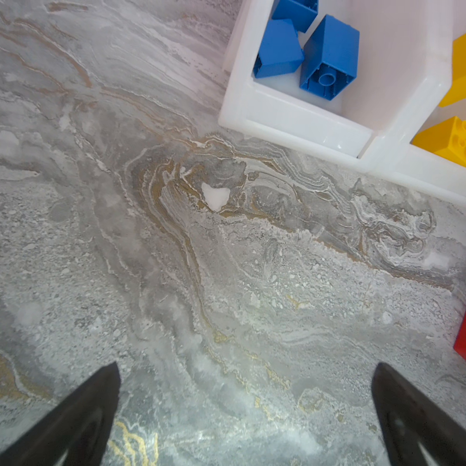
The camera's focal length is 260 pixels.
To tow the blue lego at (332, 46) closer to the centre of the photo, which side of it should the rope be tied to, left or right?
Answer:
Left.
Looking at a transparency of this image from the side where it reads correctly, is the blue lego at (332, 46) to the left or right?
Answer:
Right.
